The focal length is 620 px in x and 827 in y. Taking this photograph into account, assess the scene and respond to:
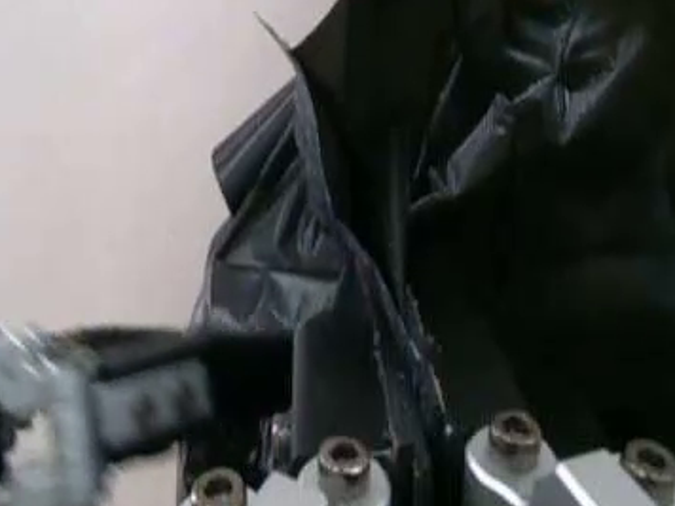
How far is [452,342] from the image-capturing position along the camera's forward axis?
0.368ft

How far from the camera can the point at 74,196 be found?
0.422 m

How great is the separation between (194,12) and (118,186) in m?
0.104

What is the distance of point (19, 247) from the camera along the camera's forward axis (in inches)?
17.81

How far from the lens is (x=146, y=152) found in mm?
389

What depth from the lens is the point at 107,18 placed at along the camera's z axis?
0.391m

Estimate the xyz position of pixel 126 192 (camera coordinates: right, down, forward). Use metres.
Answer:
(-0.140, -0.030, 0.401)

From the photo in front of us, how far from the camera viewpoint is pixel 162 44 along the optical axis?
14.74 inches

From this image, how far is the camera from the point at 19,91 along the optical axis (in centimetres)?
43.3

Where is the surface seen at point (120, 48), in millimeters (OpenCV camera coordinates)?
(-139, -98, 389)

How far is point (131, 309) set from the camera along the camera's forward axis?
1.350 feet

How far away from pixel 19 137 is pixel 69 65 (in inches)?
2.63
